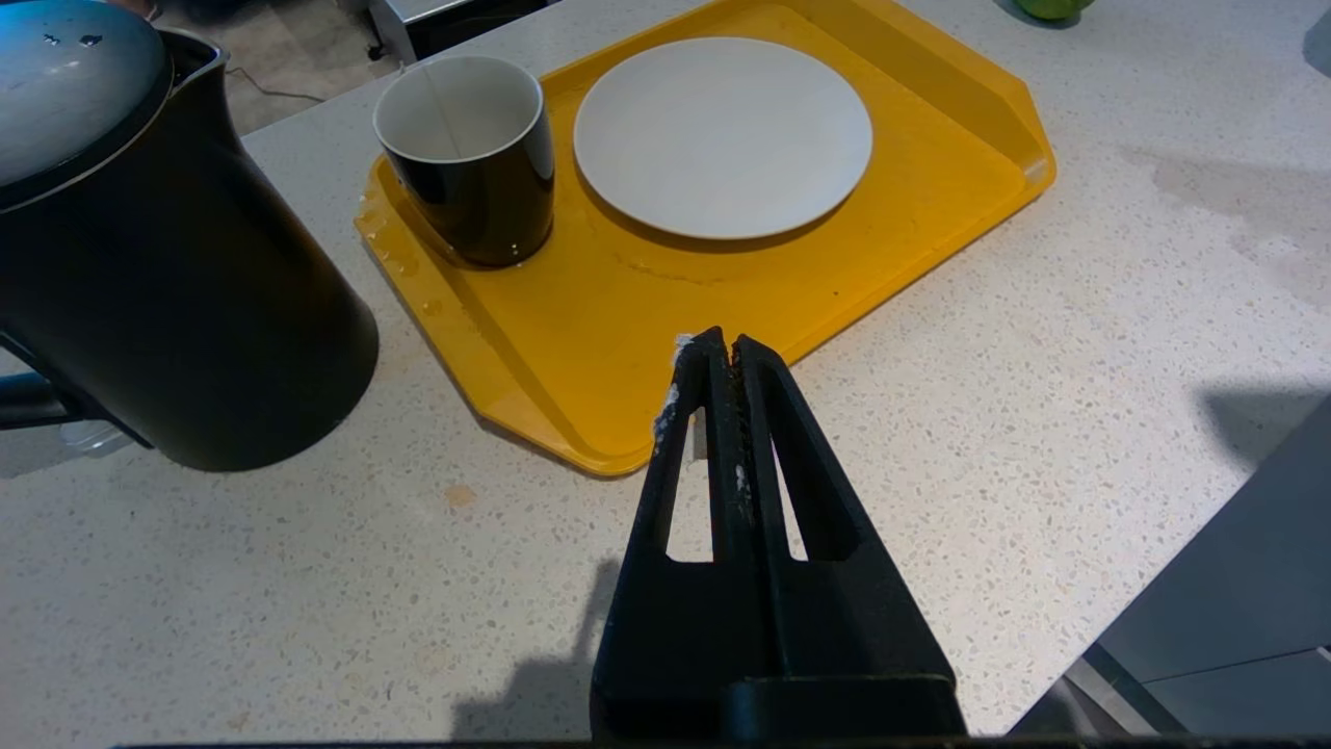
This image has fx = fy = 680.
the mug at pixel (460, 112) grip opening: 0.087m
the black kettle at pixel (187, 324) depth estimate: 0.296m
